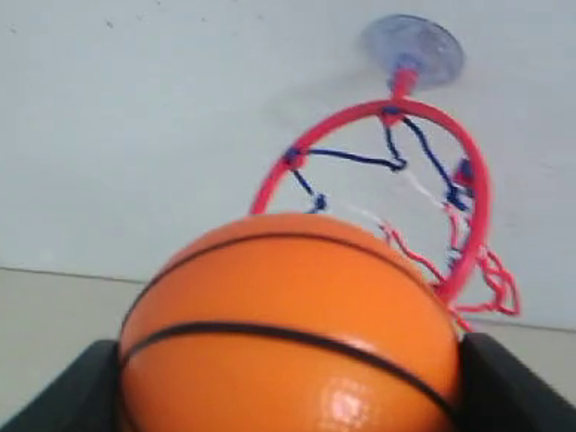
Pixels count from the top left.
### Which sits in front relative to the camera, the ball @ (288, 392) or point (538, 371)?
The ball @ (288, 392).

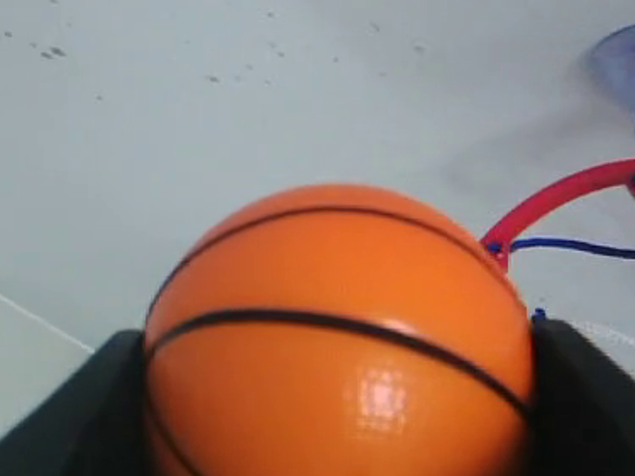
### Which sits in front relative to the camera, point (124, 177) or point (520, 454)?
Point (520, 454).

